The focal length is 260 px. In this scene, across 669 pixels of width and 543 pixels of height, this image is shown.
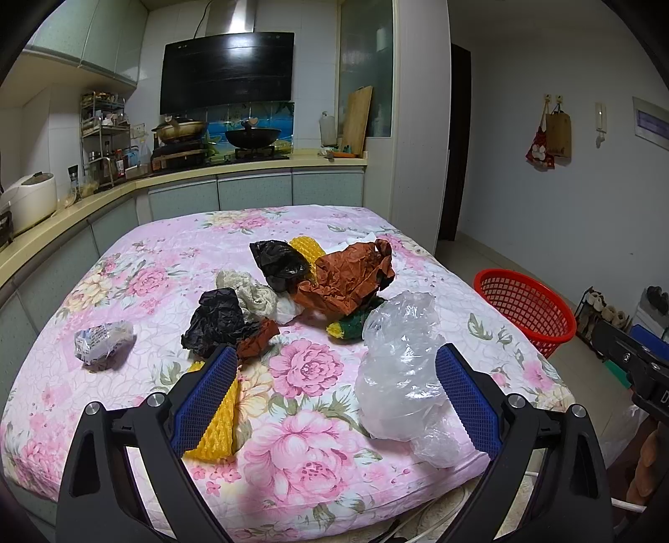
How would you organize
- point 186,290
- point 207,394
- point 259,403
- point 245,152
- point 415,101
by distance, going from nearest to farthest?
1. point 207,394
2. point 259,403
3. point 186,290
4. point 415,101
5. point 245,152

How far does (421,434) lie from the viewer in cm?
13.1

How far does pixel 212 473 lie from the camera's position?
0.12 metres

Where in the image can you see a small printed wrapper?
(103, 338)

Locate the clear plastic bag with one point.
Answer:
(402,367)

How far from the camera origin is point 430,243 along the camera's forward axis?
1270 mm

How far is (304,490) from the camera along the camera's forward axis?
4.61 inches

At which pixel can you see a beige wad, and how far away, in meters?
(253, 292), 0.244 meters

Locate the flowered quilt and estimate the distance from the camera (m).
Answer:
(167, 250), 0.403 m

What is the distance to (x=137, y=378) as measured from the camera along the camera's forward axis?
173mm

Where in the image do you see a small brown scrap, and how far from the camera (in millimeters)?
(257, 338), 207 millimeters

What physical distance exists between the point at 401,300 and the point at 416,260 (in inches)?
9.38

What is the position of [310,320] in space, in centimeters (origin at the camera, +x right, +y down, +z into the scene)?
(-2.5, 4.6, 27.0)

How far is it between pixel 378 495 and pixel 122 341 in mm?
262

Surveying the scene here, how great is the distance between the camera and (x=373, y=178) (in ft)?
3.90

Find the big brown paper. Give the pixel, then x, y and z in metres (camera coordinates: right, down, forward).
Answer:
(347, 280), at (0.013, 0.002, 0.241)

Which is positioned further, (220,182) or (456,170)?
(456,170)

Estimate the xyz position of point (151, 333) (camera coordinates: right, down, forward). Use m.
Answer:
(-0.198, 0.061, 0.225)

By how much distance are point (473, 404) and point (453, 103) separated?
2540mm

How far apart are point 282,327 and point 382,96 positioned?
1171 millimetres

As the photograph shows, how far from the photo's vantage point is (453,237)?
7.940 feet

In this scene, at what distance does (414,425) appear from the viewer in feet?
0.43

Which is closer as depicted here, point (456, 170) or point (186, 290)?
point (186, 290)
